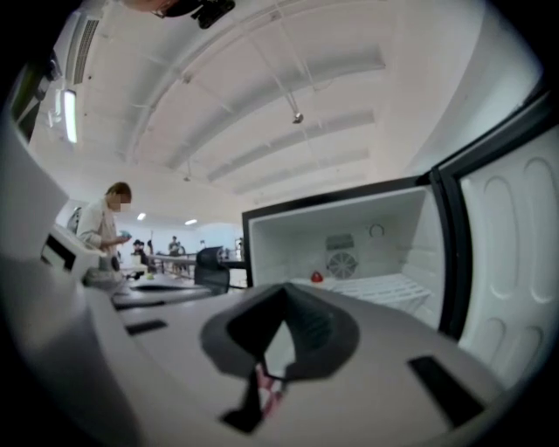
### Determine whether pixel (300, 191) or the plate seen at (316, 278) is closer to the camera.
the plate seen at (316, 278)

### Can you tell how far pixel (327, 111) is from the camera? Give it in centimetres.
224.6cm

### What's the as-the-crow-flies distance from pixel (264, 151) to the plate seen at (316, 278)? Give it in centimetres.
356.1cm

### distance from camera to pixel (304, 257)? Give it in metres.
0.437m

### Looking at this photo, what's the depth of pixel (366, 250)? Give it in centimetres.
36.2cm

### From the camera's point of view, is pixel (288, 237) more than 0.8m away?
no

